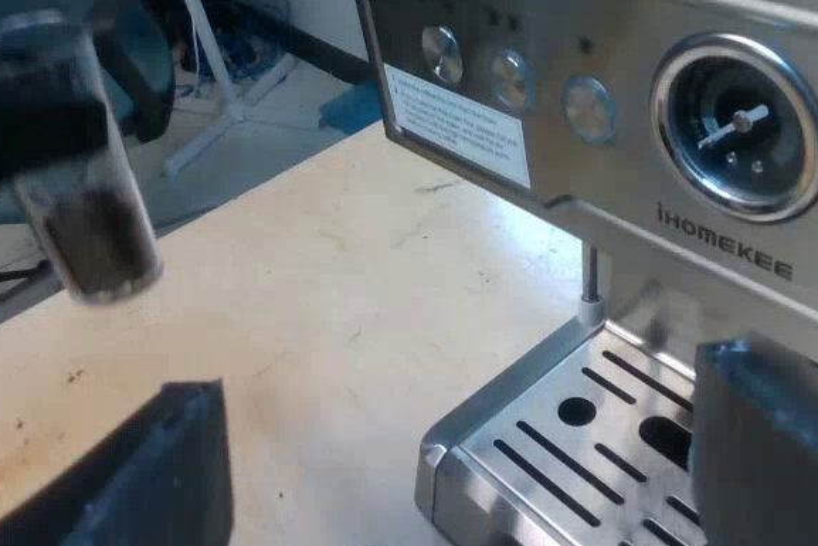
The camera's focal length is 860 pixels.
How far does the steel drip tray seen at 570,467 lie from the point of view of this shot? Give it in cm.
Close to 40.4 centimetres.
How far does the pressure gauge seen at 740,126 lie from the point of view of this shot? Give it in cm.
Close to 19.6 centimetres.
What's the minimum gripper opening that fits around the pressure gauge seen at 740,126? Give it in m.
Looks like 0.044 metres.
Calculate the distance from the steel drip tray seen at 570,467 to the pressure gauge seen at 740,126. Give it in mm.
Estimated: 247 millimetres.
